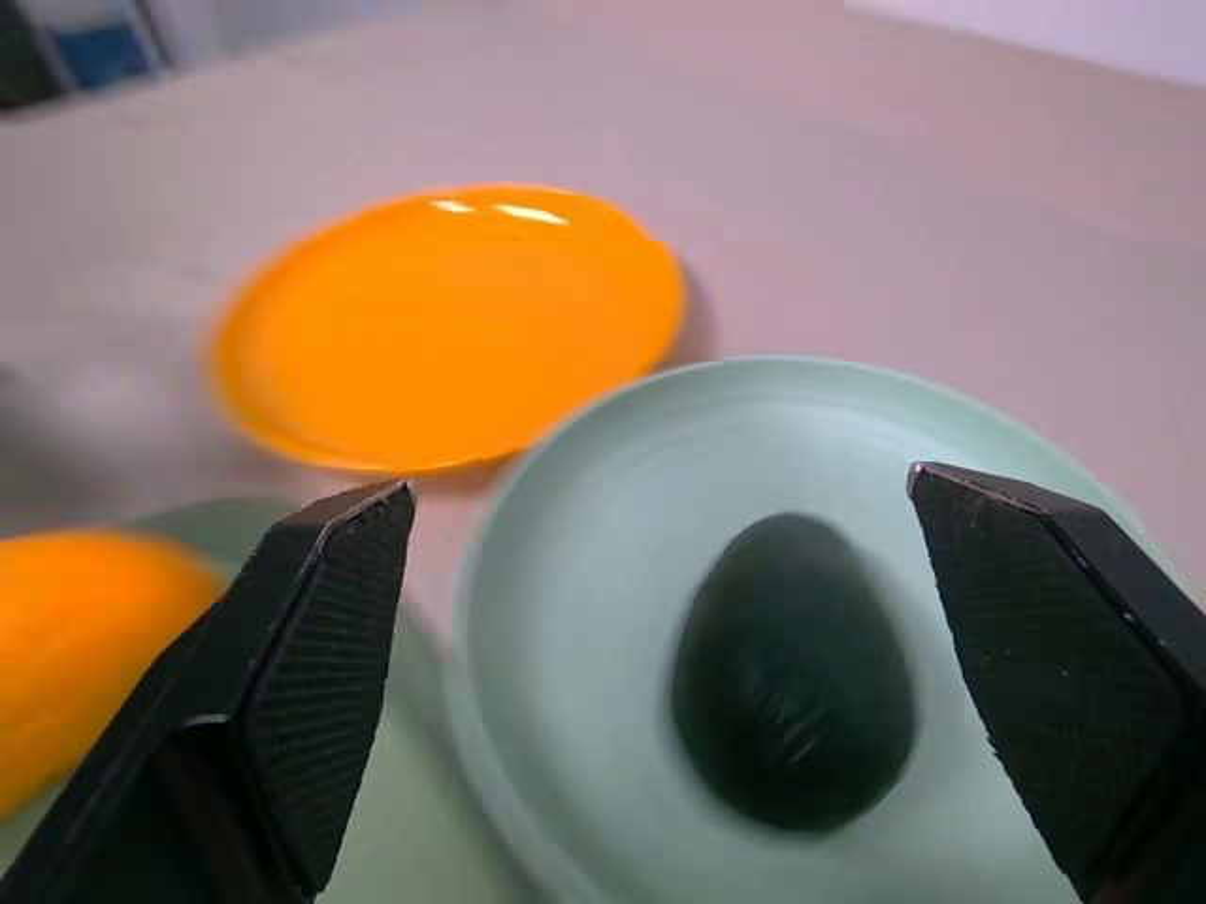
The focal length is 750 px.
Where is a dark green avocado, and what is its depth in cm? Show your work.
Pixel: (792, 669)
Endpoints: (724, 555), (851, 819)
Apparent span = sqrt((851 - 724)^2 + (819 - 555)^2) = 293 px
Real span: about 6.7 cm
Depth = focal length * real span / apparent span = 750 * 6.7 / 293 = 17.2 cm
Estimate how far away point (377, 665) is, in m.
0.086
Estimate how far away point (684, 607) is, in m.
0.214
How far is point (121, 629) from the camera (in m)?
0.173
